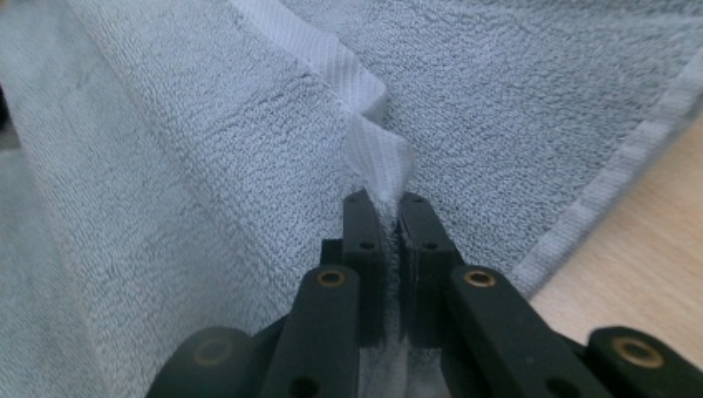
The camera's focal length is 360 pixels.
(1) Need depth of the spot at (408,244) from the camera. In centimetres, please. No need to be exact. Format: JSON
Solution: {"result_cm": 8}
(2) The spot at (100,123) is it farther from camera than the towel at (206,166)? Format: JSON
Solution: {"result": true}
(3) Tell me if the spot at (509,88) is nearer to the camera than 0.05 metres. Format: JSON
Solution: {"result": false}
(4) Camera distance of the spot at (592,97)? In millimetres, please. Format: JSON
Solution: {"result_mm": 108}
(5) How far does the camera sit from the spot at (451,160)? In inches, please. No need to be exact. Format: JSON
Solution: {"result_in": 5}
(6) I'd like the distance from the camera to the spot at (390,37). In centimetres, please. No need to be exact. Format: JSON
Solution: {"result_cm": 16}
